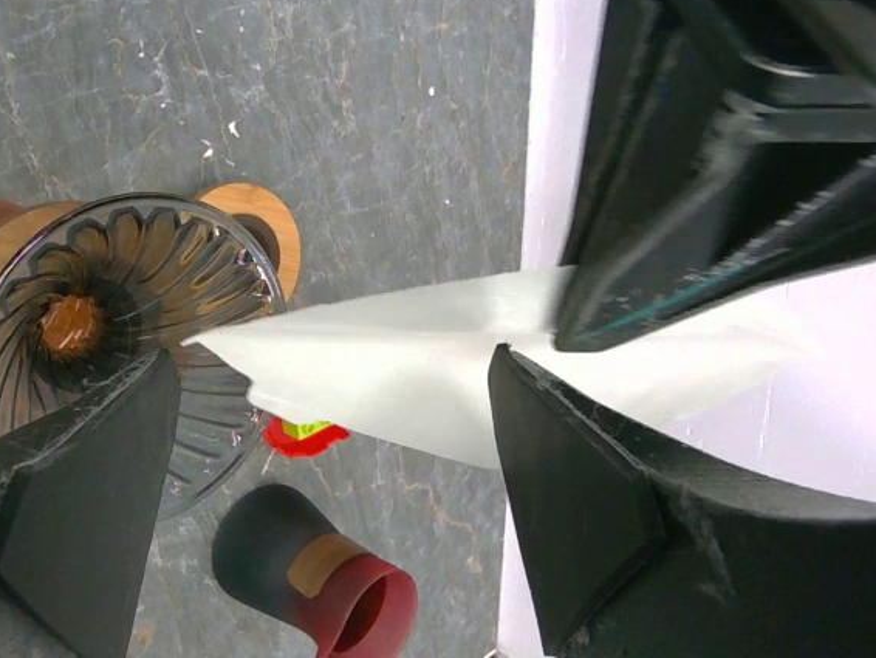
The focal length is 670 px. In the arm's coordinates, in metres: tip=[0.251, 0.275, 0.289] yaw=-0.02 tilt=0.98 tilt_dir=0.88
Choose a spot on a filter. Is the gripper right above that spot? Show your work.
Filter: at (407, 363)
Where the gripper would land: (291, 350)
Offset right in the picture ≈ 0.022 m
Offset up in the picture ≈ -0.005 m
Picture right, in the arm's axes = (cos(yaw), sin(yaw)) = (cos(-0.02), sin(-0.02)) = (1.000, -0.020)
Picture up, in the arm's axes = (-sin(yaw), cos(yaw)) = (0.020, 1.000)
Move = offset right × picture right + offset up × picture up = 0.022 × (1.000, -0.020) + (-0.005) × (0.020, 1.000) = (0.022, -0.005) m
Target = tip + move = (0.251, 0.275) + (0.022, -0.005) = (0.273, 0.270) m
Distance to move = √(0.022² + (-0.005)²) = 0.023 m
Lined up (within 0.02 m)? 0.023 ≥ 0.02, so no
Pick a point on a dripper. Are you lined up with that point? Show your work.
Dripper: at (104, 308)
Where the gripper would land: (291, 350)
Offset right in the picture ≈ 0.012 m (as if seen from straight overhead; perspective puts the point's pixel left of the landing spot)
Offset up in the picture ≈ -0.014 m (as if seen from straight overhead; perspective puts the point's pixel above the landing spot)
Picture right, in the arm's axes = (cos(yaw), sin(yaw)) = (cos(-0.02), sin(-0.02)) = (1.000, -0.020)
Picture up, in the arm's axes = (-sin(yaw), cos(yaw)) = (0.020, 1.000)
Move = offset right × picture right + offset up × picture up = 0.012 × (1.000, -0.020) + (-0.014) × (0.020, 1.000) = (0.012, -0.014) m
Target = tip + move = (0.251, 0.275) + (0.012, -0.014) = (0.263, 0.261) m
Distance to move = √(0.012² + (-0.014)²) = 0.018 m
Lined up (within 0.02 m)? 0.018 < 0.02, so yes
